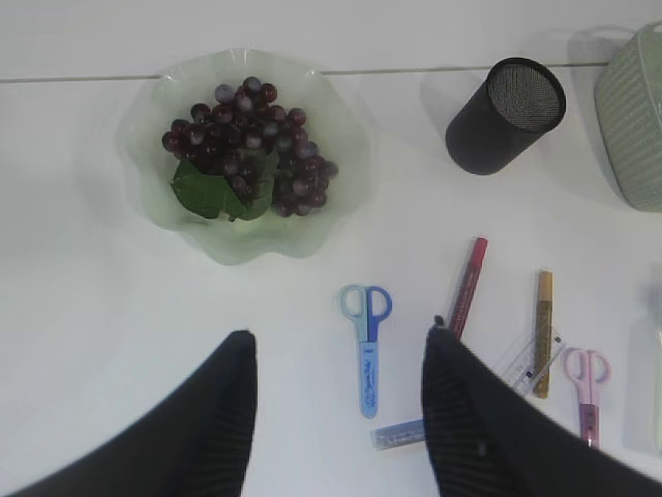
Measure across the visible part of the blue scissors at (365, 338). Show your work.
True size: about 12.1 cm
Opposite edges: (365, 287), (365, 416)
Apparent size = 416 - 287 = 129 px
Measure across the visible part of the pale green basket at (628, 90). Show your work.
True size: about 17.6 cm
Opposite edges: (628, 42), (628, 201)
Apparent size = 201 - 42 = 159 px
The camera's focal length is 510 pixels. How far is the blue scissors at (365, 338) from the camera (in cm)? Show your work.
Distance = focal length * true size / apparent size = 510 * 12.1 / 129 = 47.8 cm
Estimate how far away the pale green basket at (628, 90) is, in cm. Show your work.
Distance = focal length * true size / apparent size = 510 * 17.6 / 159 = 56.5 cm
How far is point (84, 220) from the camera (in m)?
0.479
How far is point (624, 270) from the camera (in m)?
0.572
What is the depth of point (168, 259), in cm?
48.2
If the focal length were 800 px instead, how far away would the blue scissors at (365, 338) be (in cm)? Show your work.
Distance = focal length * true size / apparent size = 800 * 12.1 / 129 = 75.0 cm
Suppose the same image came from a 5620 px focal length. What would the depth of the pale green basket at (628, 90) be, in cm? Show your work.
Distance = focal length * true size / apparent size = 5620 * 17.6 / 159 = 622.1 cm
